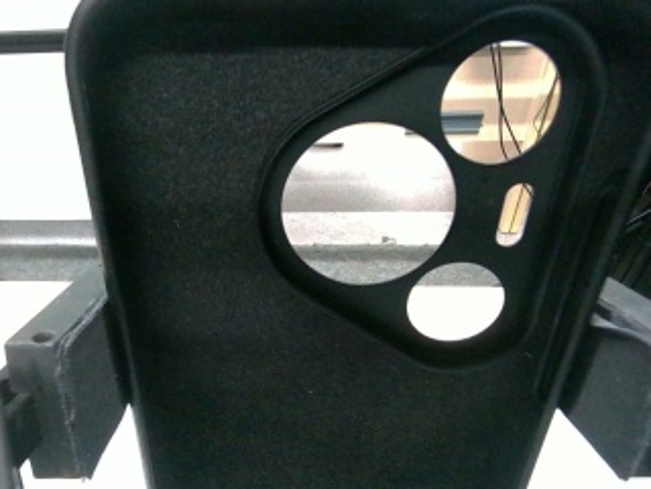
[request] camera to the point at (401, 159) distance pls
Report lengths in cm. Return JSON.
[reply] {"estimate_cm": 198.4}
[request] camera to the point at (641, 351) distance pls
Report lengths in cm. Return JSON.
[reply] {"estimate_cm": 6.8}
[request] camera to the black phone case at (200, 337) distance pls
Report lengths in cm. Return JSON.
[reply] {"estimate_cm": 7.4}
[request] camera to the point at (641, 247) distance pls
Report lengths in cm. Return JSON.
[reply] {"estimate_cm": 112.6}
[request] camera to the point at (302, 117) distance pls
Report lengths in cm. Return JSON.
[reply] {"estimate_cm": 6.0}
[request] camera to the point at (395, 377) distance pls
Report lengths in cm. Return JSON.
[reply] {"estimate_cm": 7.8}
